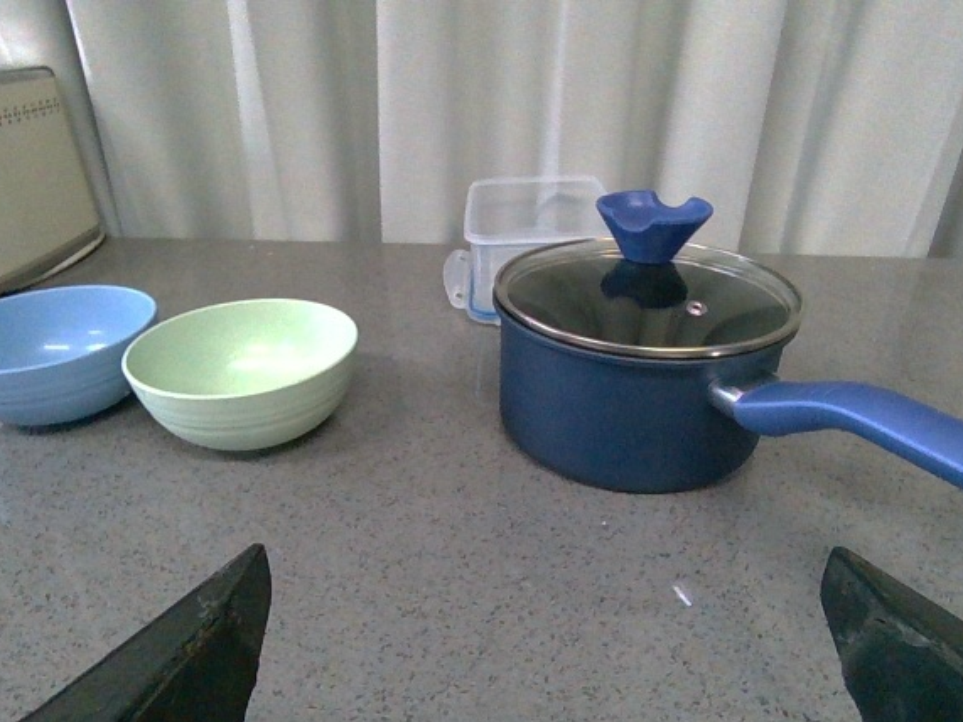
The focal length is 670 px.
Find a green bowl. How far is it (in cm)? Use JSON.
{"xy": [243, 375], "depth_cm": 44.9}
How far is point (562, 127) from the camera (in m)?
0.673
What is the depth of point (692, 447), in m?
0.338
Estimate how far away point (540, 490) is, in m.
0.362
